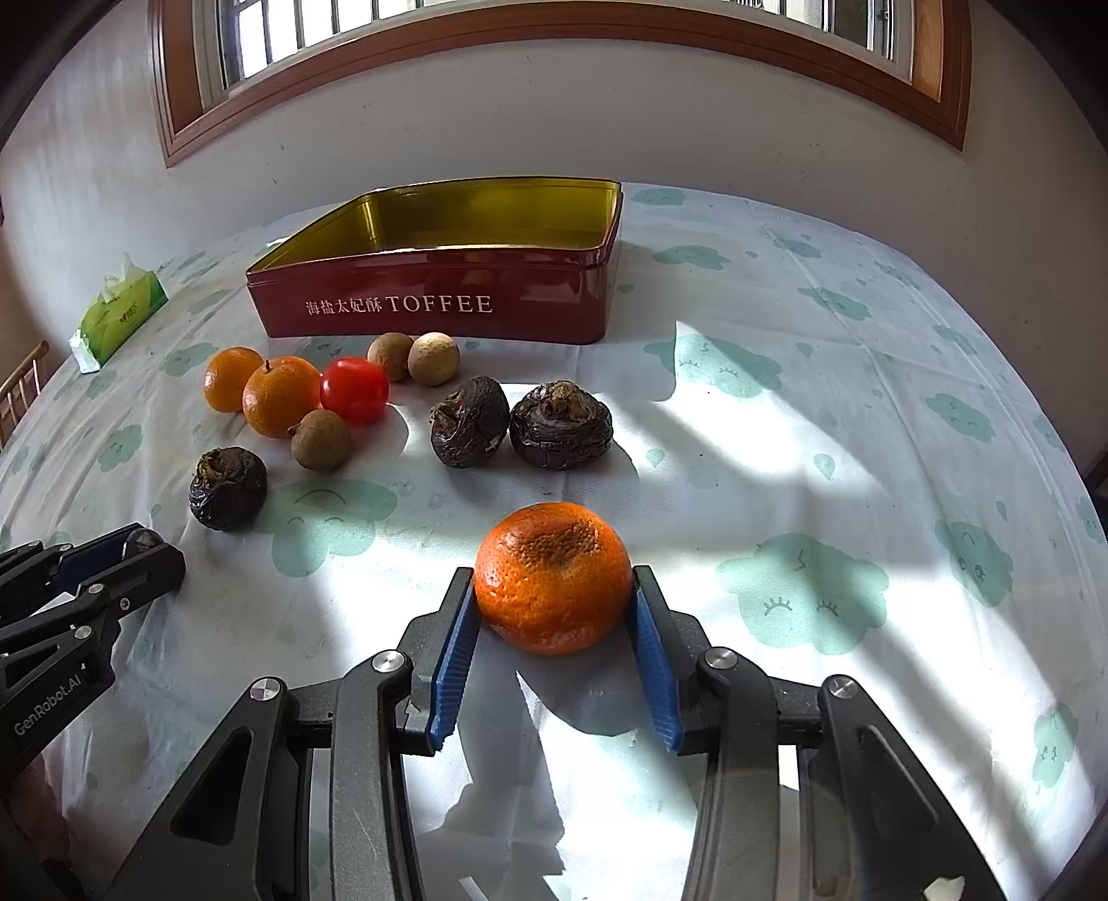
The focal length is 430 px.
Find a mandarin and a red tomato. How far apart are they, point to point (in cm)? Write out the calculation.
Mandarin: at (552, 570), depth ~ 9.9 cm
Red tomato: at (355, 386), depth ~ 16.2 cm
Gap in the image plane ~ 10.1 cm
Depth gap = 16.2 - 9.9 = 6.3 cm
Straight-line distance = sqrt(gap in the image plane**2 + depth gap**2) = sqrt(10.1**2 + 6.3**2) = 11.9 cm
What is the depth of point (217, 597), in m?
0.122
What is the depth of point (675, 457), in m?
0.161
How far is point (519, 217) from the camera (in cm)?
31.4
